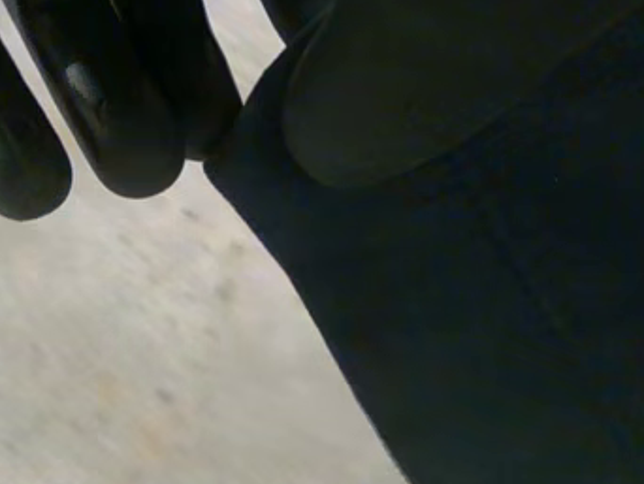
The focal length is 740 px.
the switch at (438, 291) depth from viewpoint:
not visible
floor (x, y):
(89, 452)
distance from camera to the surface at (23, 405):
661 millimetres
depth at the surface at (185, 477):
601 millimetres
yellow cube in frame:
no
